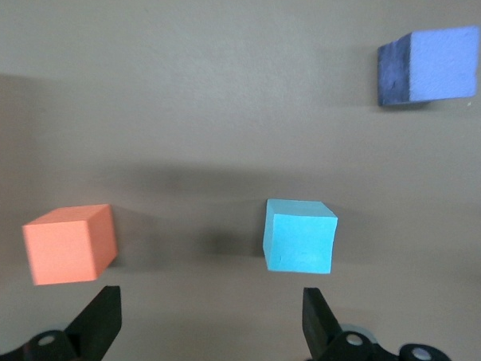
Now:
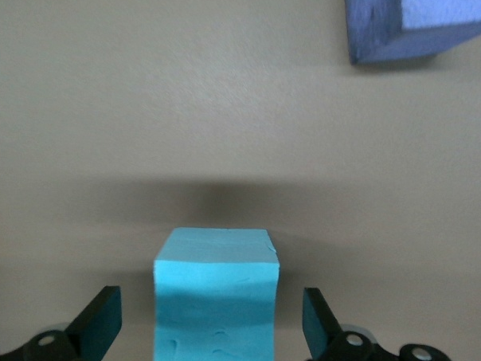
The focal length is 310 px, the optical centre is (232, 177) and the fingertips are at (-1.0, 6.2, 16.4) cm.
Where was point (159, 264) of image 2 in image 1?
[275, 216]
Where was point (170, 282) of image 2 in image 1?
[280, 225]
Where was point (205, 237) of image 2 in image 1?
[288, 204]
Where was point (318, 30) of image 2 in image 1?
[360, 84]
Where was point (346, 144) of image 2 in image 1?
[373, 153]
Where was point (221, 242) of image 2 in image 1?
[300, 206]
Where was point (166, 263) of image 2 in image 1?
[278, 215]
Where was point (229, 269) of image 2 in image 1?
[311, 220]
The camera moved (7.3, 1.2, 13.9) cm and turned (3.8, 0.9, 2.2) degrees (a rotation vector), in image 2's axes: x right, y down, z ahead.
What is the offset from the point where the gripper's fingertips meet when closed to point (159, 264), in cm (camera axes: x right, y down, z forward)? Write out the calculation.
In image 1: (275, 216)
Lens distortion: small
With the camera's turn undone = (275, 216) rotated by (-3.8, -0.9, -2.2) degrees = (272, 235)
Shift in x = 272 − 159 = 113 px
Pixels from centre = 272 − 232 = 40 px
Depth = (focal length × move right − pixels from centre × move ahead) / shift = (310 × 7.3 − 40 × 13.9) / 113 = (2263 − 556) / 113 = 1707 / 113 = 15.1 cm
Right of the camera = (x − centre x) × depth / focal length = (159 − 232) × 15.1 / 310 = -3.6 cm
Down from the camera = (y − centre y) × depth / focal length = (264 − 177) × 15.1 / 310 = 4.2 cm
From the fingertips = (right, down, depth) − fingertips = (-3.6, 4.2, 15.1) − (-1.0, 6.2, 16.4) = (-2.6, -2.0, -1.3) cm
Would the fingertips close on that exact spot? no
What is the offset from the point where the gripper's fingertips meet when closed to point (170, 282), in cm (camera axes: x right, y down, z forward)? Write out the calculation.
In image 1: (280, 225)
Lens distortion: small
With the camera's turn undone = (280, 225) rotated by (-3.8, -0.9, -2.2) degrees = (278, 244)
Shift in x = 278 − 170 = 108 px
Pixels from centre = 278 − 232 = 46 px
Depth = (focal length × move right − pixels from centre × move ahead) / shift = (310 × 7.3 − 46 × 13.9) / 108 = (2263 − 639.4) / 108 = 1623.6 / 108 = 15.0 cm
Right of the camera = (x − centre x) × depth / focal length = (170 − 232) × 15.0 / 310 = -3.0 cm
Down from the camera = (y − centre y) × depth / focal length = (282 − 177) × 15.0 / 310 = 5.1 cm
From the fingertips = (right, down, depth) − fingertips = (-3.0, 5.1, 15.0) − (-1.0, 6.2, 16.4) = (-2.0, -1.1, -1.4) cm
Would the fingertips close on that exact spot? maybe
